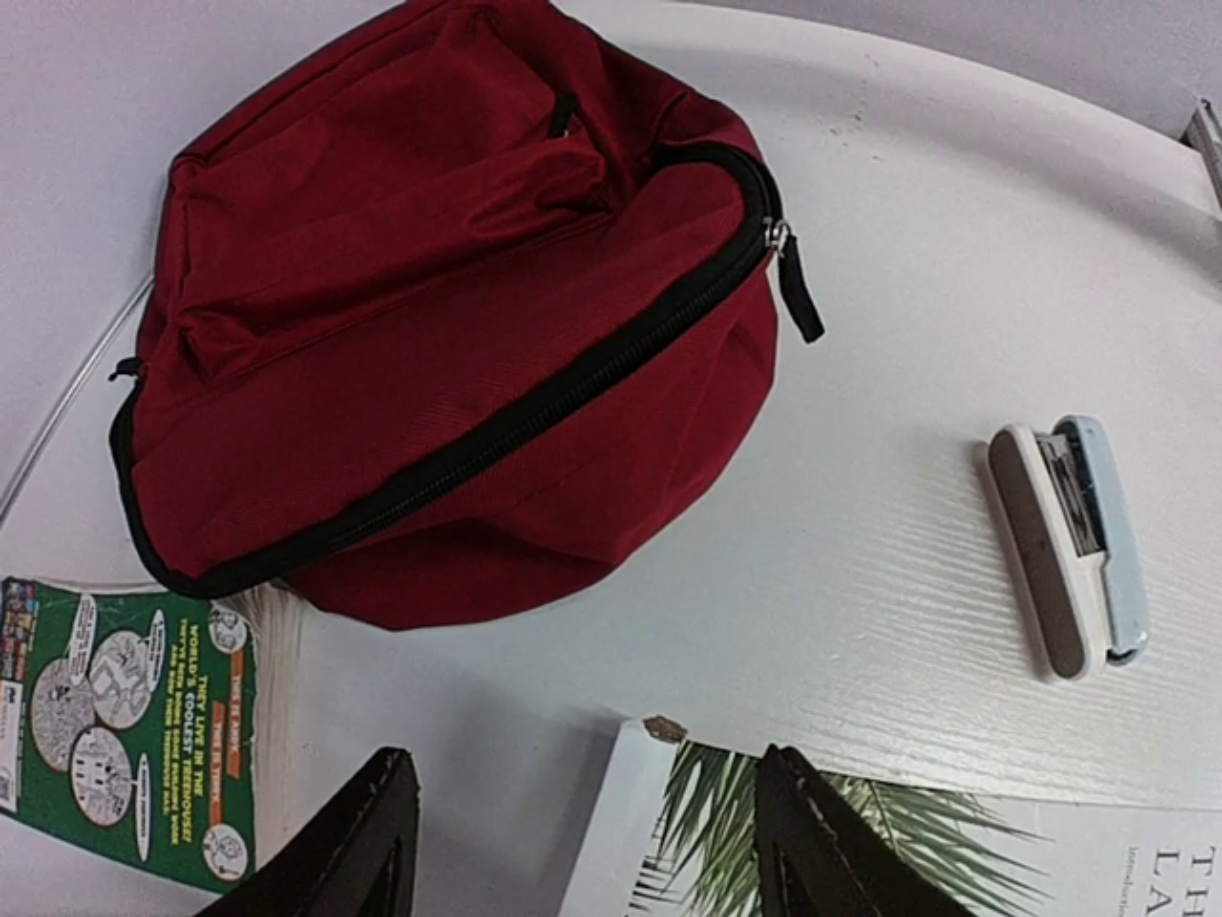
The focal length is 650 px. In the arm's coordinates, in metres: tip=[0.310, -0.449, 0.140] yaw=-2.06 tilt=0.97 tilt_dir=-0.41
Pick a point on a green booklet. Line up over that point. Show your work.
Green booklet: at (134, 726)
Going straight down, the gripper lands at: (633, 782)
Error right in the image ≈ -0.211 m
Error up in the image ≈ 0.000 m
Image right, in the arm's axes = (cos(yaw), sin(yaw)) = (cos(-2.06), sin(-2.06)) = (-0.470, -0.883)
Image up, in the arm's axes = (-sin(yaw), cos(yaw)) = (0.883, -0.470)
Move = error right × image right + error up × image up = -0.211 × (-0.470, -0.883) + 0.000 × (0.883, -0.470) = (0.099, 0.186) m
New position = tip + move = (0.310, -0.449) + (0.099, 0.186) = (0.409, -0.263) m
Distance to move = √(0.099² + 0.186²) = 0.211 m
Lined up before the move (within 0.02 m)? 0.211 ≥ 0.02, so no
